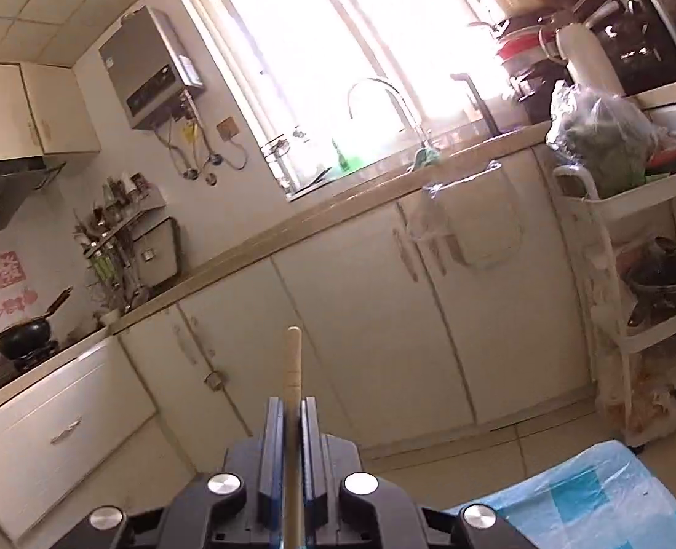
I need to know which is nearer the camera, the spot at (80, 226) or the spot at (108, 489).
the spot at (108, 489)

From the camera's point of view, is the spot at (305, 21) more than 3 m away? True or false?
false

From the camera, how far is the spot at (421, 126)?
1.31 m

